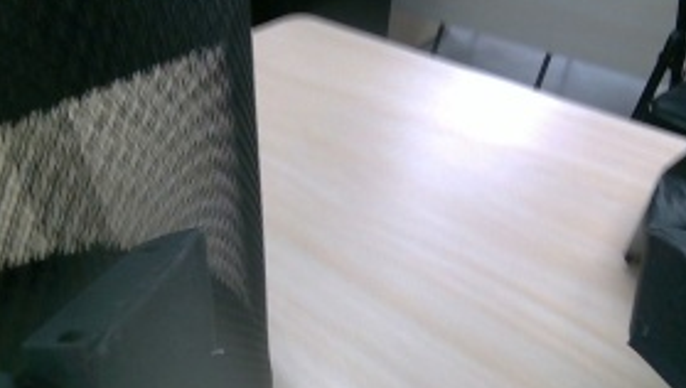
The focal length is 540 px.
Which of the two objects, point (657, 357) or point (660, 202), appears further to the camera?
point (660, 202)

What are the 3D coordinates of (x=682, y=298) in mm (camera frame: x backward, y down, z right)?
(-82, 17, 55)

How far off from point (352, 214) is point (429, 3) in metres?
1.560

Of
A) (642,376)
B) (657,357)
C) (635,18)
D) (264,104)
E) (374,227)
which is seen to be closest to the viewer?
(657,357)

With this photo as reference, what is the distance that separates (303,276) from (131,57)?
206 mm

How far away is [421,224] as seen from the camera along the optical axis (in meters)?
0.331

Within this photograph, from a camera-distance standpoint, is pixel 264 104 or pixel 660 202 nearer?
pixel 660 202

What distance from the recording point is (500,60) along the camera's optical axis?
198.4cm

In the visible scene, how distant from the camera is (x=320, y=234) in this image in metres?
0.327

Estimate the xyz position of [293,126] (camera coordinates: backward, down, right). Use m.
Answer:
(-0.429, -0.053, -0.038)

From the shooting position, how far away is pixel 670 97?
951 millimetres

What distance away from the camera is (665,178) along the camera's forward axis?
28.0cm

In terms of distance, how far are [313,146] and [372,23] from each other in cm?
127.3

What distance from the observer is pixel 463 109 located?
0.444m

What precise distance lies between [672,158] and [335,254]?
0.264 m

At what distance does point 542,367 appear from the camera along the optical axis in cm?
24.7

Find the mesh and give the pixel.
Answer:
(40, 173)

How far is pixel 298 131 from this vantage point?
0.422 metres
